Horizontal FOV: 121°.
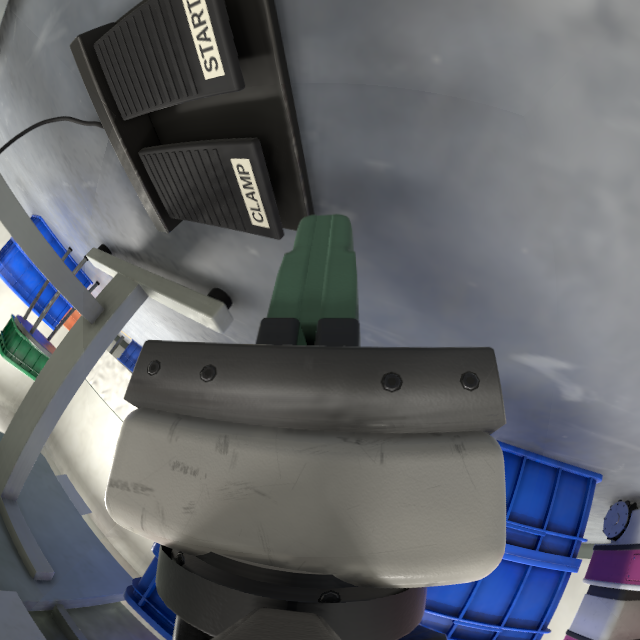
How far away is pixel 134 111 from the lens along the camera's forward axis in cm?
20.1

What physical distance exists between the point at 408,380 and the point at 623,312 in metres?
0.275

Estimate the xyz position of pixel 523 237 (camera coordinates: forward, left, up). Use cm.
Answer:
(19.2, -15.8, 6.4)

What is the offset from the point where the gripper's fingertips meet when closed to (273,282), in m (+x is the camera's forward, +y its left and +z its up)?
(0.310, 0.073, 0.025)

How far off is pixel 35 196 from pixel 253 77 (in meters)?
1.497

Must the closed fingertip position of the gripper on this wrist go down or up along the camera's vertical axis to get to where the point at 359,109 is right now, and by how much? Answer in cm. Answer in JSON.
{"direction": "up", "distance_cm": 12.2}

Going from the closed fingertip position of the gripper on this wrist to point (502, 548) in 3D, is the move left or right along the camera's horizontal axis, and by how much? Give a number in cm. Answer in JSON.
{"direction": "right", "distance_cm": 3.1}

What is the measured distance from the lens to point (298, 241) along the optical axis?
104 mm

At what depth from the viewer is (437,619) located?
314 millimetres

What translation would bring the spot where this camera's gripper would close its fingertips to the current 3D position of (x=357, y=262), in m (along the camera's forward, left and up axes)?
(0.189, -0.036, 0.031)

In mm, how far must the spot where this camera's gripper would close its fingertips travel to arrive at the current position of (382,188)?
136

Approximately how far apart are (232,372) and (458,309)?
27.9cm

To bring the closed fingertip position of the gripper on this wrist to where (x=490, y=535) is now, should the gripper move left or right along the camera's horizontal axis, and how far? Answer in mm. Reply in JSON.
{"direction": "right", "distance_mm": 28}

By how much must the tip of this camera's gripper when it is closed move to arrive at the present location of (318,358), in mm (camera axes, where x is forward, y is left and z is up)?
(-59, 5, -39)

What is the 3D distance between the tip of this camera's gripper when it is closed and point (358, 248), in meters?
0.180

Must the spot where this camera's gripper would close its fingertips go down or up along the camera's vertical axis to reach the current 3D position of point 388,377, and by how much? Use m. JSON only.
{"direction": "down", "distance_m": 0.043}

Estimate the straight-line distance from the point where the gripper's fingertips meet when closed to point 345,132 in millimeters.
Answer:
137

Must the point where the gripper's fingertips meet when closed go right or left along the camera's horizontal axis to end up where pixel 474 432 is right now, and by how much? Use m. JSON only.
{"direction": "right", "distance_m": 0.029}

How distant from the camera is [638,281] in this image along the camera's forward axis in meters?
0.145

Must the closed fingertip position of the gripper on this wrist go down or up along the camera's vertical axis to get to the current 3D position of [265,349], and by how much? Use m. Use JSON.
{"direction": "down", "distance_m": 0.037}
